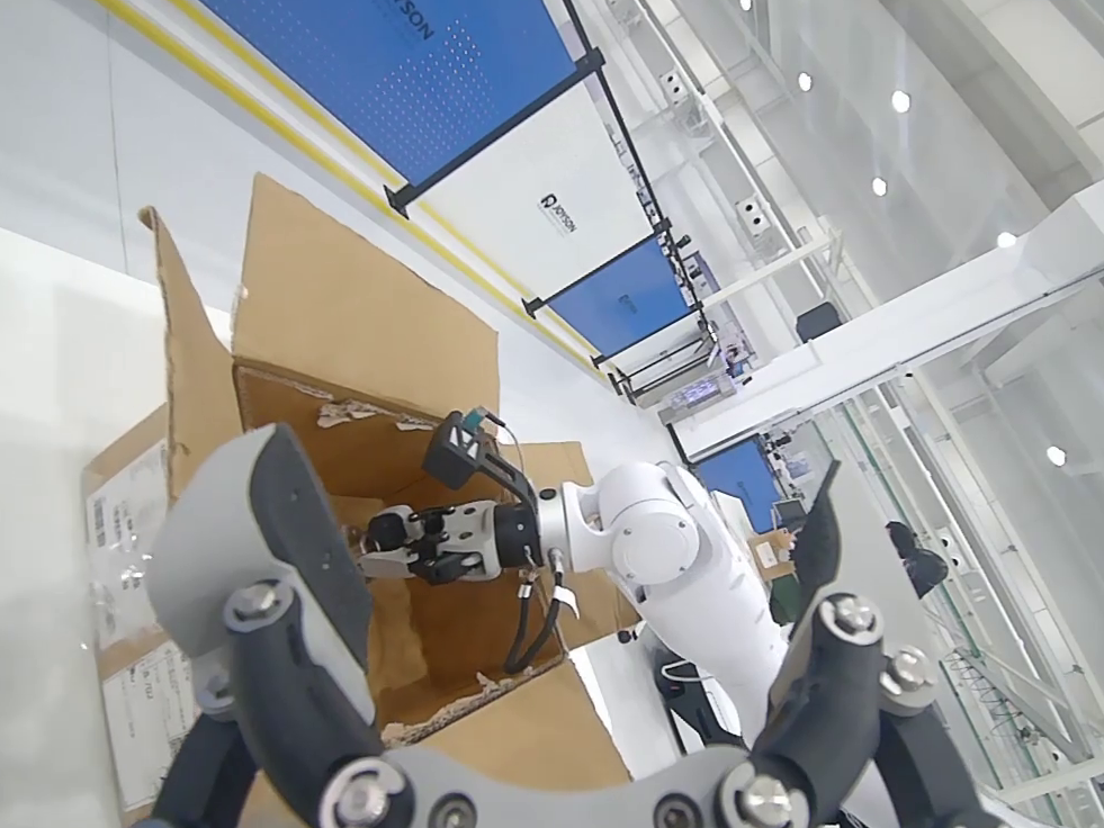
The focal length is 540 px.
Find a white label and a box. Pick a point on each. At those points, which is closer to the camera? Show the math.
White label: at (122, 514), depth: about 32.6 cm
Box: at (352, 353), depth: about 39.1 cm
Comparison: 32.6 < 39.1
Answer: white label
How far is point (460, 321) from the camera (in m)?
0.54
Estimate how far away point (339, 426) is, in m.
0.42
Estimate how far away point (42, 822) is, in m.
0.26
